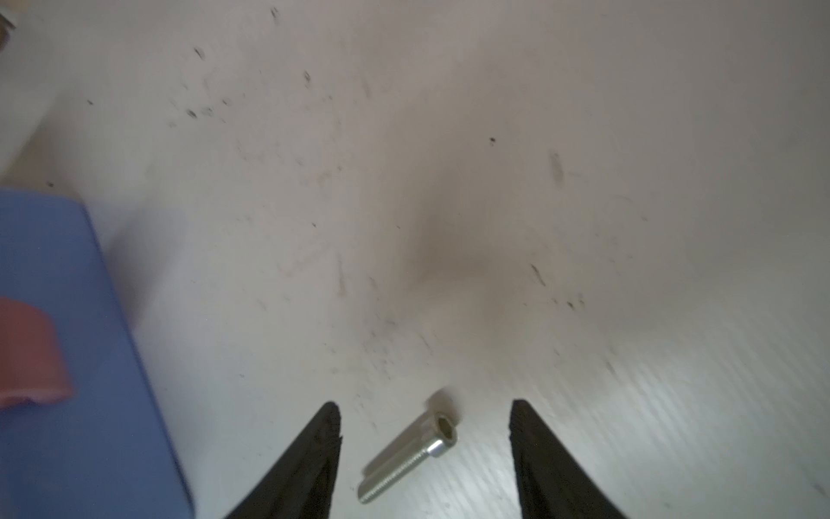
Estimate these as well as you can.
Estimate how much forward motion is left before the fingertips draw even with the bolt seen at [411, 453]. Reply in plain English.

Around 2.5 centimetres to go.

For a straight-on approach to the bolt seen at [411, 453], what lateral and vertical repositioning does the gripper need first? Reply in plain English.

Just 0.5 centimetres left and 6.1 centimetres down.

